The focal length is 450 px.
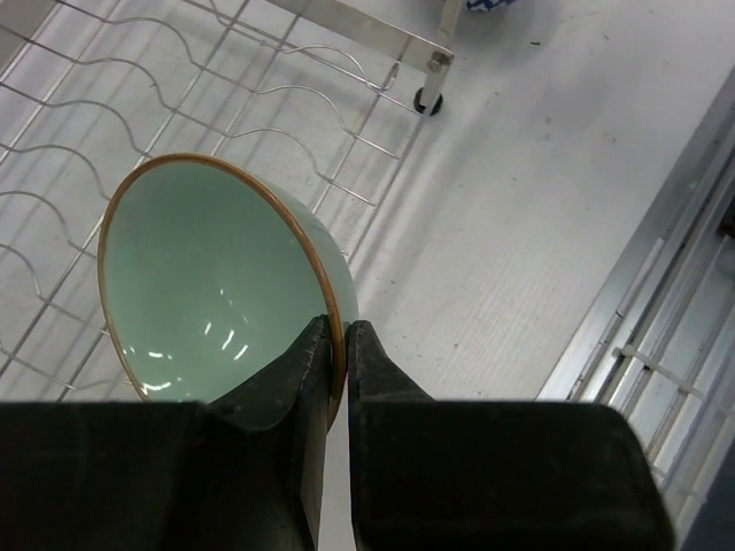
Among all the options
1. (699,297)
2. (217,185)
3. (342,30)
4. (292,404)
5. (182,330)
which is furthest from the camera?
(699,297)

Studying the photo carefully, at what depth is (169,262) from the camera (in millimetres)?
183

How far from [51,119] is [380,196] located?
272mm

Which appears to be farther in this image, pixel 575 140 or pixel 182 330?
pixel 575 140

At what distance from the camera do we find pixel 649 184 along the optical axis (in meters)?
0.37

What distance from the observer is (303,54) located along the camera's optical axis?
1.241 ft

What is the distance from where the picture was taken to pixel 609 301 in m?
0.35

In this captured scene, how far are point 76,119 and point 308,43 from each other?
200 millimetres

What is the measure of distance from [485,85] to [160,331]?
32.7cm

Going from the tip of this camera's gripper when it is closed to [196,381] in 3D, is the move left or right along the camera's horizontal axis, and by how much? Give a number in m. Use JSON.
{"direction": "left", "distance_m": 0.061}

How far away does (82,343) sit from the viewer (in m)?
0.33

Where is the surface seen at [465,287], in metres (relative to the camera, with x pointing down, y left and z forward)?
(0.006, -0.081, 0.344)

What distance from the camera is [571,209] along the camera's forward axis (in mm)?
359

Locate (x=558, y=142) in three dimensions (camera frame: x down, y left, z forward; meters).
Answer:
(-0.113, -0.165, 0.370)

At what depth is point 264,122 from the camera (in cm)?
36.5

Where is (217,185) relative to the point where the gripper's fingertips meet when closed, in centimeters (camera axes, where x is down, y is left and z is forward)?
(-5.0, 4.5, 1.1)

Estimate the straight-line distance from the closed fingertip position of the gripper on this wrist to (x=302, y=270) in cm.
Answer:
2.9

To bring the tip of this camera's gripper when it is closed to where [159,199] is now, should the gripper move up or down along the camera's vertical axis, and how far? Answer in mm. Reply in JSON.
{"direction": "up", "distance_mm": 47}

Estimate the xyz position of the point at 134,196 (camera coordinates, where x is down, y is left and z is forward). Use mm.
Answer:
(-30, 81, 163)

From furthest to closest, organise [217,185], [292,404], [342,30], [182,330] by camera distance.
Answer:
[342,30] → [182,330] → [217,185] → [292,404]

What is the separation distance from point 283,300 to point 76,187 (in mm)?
269

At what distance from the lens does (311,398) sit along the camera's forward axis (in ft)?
0.28

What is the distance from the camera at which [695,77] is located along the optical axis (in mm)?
386

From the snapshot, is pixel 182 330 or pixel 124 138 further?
pixel 124 138

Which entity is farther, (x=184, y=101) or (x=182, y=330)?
(x=184, y=101)

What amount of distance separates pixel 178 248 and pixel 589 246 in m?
0.31

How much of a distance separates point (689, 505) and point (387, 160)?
13.30 inches
